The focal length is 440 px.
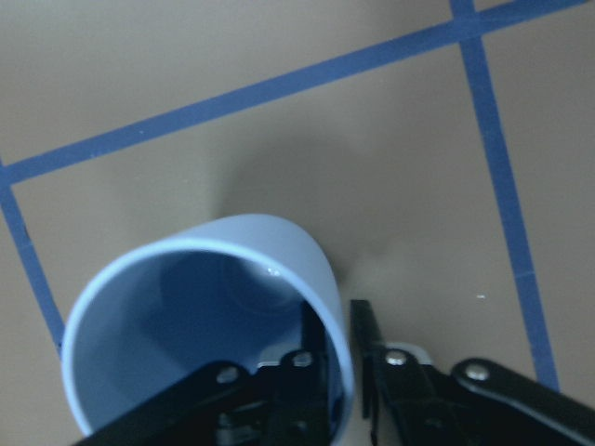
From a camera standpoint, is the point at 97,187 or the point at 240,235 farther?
the point at 97,187

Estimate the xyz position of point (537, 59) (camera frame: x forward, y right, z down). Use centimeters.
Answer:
(18.8, 10.1, -7.0)

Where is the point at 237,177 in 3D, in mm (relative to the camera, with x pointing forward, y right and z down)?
(208, -32, -21)

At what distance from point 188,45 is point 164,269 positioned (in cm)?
10.4

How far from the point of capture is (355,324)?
146 millimetres

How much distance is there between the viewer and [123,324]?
5.66 inches

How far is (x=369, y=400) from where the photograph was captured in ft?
0.404

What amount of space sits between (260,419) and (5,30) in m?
0.222

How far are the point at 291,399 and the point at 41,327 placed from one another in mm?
198

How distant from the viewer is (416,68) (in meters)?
0.193

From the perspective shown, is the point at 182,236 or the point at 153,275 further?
the point at 153,275

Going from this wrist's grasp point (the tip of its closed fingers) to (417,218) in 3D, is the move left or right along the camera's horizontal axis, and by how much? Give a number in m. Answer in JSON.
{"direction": "right", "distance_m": 0.042}

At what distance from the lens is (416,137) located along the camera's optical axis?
19.8cm

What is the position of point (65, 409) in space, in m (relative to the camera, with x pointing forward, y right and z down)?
(0.241, -0.134, 0.105)

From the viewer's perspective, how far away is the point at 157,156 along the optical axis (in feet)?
0.688

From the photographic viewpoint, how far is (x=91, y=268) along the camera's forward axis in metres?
0.224

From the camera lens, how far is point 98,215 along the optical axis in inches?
8.59

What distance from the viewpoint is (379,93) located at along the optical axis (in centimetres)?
19.6

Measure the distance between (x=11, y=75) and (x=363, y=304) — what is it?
0.650ft

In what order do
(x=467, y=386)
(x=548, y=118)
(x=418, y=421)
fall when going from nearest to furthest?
(x=418, y=421)
(x=467, y=386)
(x=548, y=118)

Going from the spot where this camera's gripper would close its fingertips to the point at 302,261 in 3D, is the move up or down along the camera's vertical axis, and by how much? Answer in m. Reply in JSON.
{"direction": "up", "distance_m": 0.025}

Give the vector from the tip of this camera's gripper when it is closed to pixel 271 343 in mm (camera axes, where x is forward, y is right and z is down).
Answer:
(40, -27, 17)

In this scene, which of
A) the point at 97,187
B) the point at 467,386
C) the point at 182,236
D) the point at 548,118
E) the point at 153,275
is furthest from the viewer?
the point at 97,187

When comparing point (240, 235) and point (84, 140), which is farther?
point (84, 140)

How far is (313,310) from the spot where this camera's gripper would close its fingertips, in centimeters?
1.8

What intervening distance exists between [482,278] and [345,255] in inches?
2.62

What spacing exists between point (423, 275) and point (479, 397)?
11.3cm
